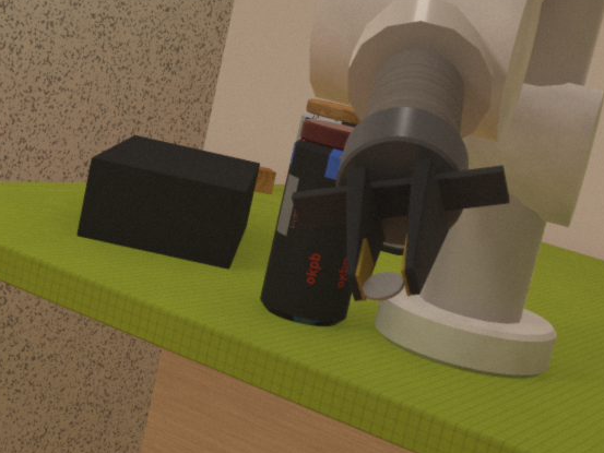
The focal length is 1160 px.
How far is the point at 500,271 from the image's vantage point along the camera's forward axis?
87.6cm

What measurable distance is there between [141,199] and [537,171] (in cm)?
35.8

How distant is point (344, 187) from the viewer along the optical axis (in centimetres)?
57.4

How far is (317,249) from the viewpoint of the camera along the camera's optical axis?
2.882ft

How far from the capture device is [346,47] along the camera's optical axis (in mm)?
681

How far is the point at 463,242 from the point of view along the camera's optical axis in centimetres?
88.0

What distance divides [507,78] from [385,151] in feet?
0.450

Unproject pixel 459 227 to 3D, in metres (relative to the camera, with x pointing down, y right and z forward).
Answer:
(0.001, 0.120, 0.882)

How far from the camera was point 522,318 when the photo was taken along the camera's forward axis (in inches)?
36.42

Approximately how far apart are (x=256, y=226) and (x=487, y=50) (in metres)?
0.644

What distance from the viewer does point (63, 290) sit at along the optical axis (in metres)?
0.902

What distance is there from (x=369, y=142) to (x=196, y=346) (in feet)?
1.062

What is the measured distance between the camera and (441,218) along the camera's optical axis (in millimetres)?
560

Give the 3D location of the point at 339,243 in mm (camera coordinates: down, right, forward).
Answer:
(13, 28, 881)

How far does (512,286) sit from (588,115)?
5.61 inches

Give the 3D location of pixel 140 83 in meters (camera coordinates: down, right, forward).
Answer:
(-0.223, -0.252, 1.815)

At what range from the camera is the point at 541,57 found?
867 millimetres

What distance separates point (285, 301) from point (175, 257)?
0.172 metres
